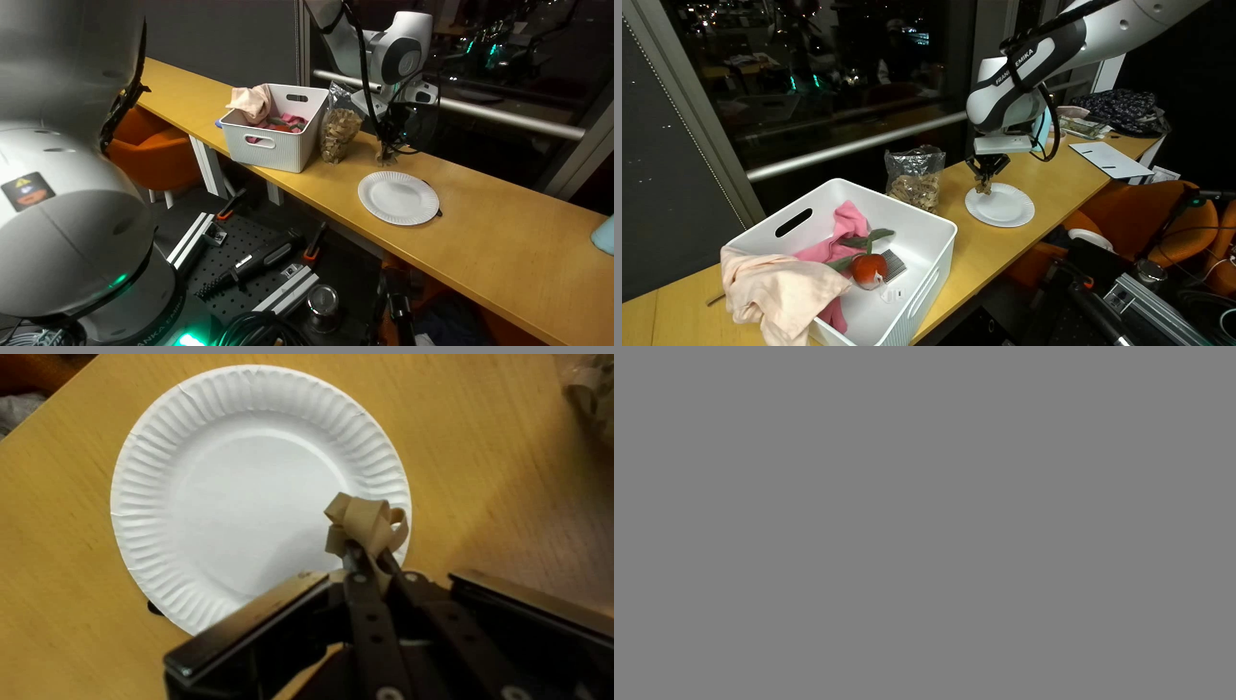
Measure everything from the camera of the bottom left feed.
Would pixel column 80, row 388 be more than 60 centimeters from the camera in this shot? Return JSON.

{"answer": false}

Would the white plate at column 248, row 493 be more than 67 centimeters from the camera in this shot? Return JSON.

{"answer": false}

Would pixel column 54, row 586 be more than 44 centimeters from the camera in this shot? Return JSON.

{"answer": false}

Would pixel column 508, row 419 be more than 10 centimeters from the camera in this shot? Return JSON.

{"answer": true}

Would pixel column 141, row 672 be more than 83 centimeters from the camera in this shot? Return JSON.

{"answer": false}

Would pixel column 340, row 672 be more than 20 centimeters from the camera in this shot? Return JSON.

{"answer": false}

